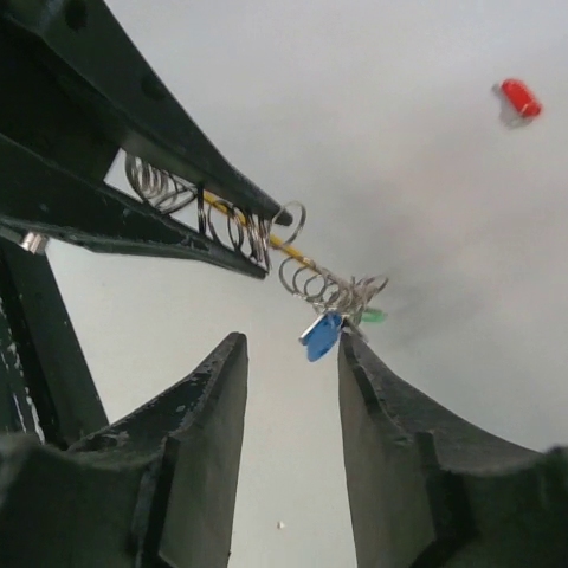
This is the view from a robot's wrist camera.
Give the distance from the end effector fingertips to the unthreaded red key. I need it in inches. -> Approx. 16 in
